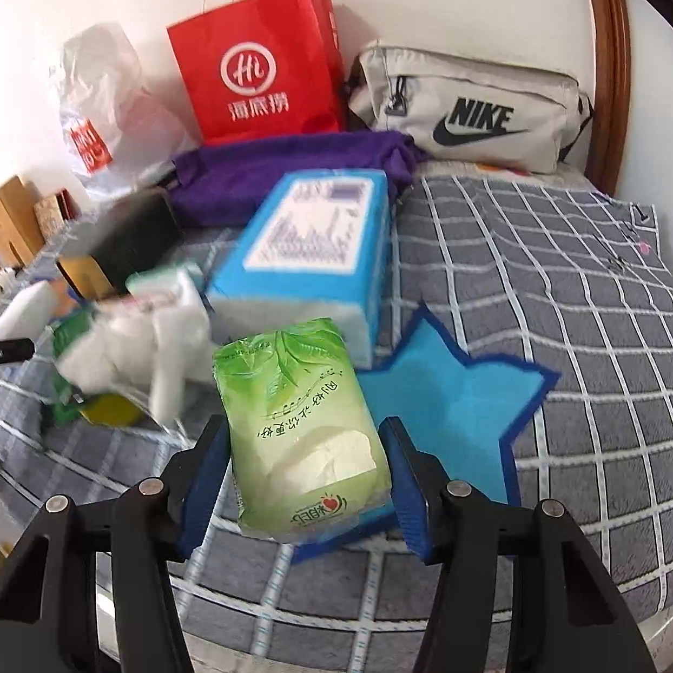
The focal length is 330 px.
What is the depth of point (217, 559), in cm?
13.3
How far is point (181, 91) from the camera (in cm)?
48.3
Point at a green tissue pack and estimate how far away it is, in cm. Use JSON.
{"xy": [309, 456], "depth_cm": 9.9}
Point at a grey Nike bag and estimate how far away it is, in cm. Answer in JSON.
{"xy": [468, 110], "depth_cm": 32.2}
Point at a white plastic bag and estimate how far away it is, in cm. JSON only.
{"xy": [123, 139], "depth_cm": 39.3}
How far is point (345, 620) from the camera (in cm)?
10.5
